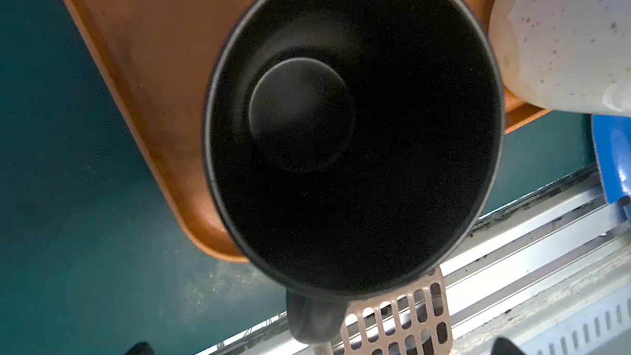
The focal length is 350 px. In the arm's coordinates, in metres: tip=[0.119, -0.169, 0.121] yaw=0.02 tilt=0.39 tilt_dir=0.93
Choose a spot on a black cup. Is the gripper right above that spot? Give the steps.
Black cup: at (352, 125)
Spot straight below the gripper: (311, 298)
Offset right in the picture ≈ 0.041 m
Offset up in the picture ≈ 0.040 m
Picture right, in the arm's axes = (cos(yaw), sin(yaw)) = (cos(0.02), sin(0.02)) = (1.000, 0.020)
Picture up, in the arm's axes = (-sin(yaw), cos(yaw)) = (-0.020, 1.000)
Move = offset right × picture right + offset up × picture up = 0.041 × (1.000, 0.020) + 0.040 × (-0.020, 1.000) = (0.040, 0.041) m
Goal = tip + move = (0.119, -0.169) + (0.040, 0.041) = (0.159, -0.128) m
Distance to move = √(0.040² + 0.041²) = 0.057 m
Lined up (within 0.02 m)? 0.057 ≥ 0.02, so no
